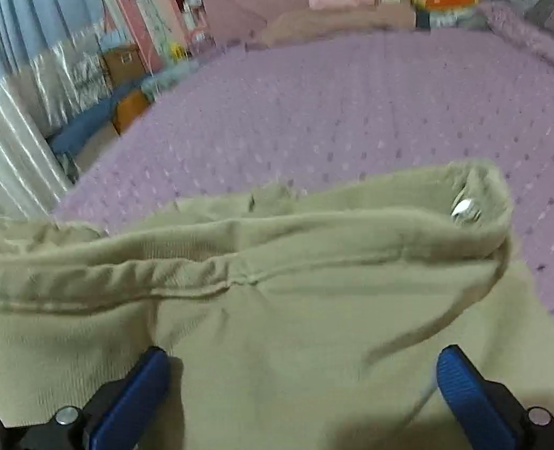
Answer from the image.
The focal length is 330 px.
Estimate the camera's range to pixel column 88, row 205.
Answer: Around 63.3 cm
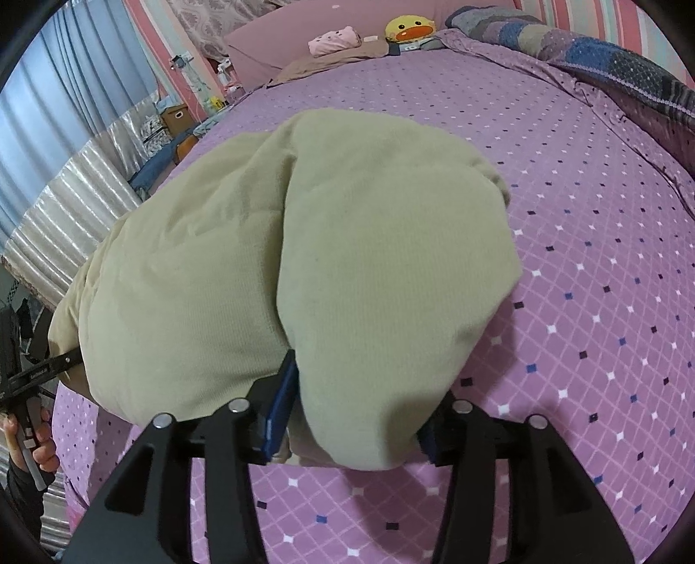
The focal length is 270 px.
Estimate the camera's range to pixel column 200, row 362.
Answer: Around 10.6 cm
